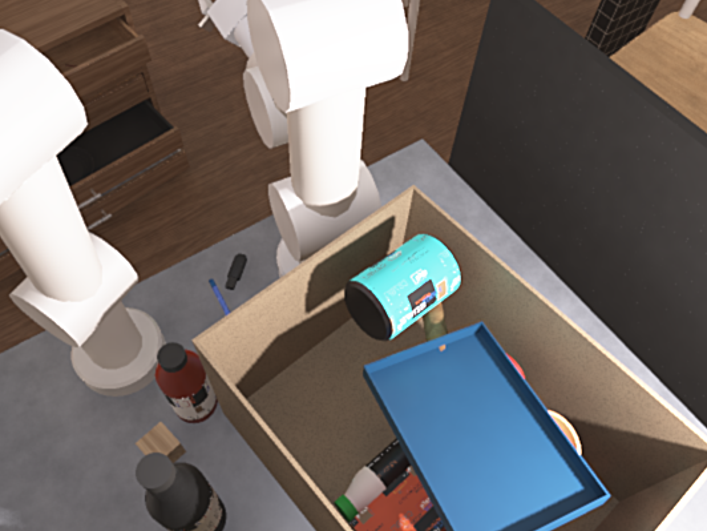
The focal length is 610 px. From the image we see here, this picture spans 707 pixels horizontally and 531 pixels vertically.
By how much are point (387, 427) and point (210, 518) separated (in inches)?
9.65

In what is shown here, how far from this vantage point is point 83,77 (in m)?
1.381

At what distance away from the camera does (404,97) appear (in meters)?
1.963

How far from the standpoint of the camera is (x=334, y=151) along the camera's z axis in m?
0.634

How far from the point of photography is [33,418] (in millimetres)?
760

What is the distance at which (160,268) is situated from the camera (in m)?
1.594

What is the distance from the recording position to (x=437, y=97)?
1969 millimetres

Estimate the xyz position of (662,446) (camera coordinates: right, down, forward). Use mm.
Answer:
(306, 179, 611)

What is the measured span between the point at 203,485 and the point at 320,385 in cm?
23.8

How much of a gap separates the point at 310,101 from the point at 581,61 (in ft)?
1.435

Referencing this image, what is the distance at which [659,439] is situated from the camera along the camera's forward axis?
60.8 centimetres

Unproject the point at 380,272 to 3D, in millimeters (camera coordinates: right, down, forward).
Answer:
(28, 7, 629)

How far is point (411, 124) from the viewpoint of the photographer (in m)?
1.903

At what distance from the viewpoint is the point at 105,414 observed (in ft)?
2.517

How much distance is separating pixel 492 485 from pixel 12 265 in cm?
139.6

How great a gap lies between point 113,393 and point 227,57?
59.99 inches

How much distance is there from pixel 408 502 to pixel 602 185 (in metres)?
0.519

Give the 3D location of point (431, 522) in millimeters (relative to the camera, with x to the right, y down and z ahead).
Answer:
(82, 269, 642)
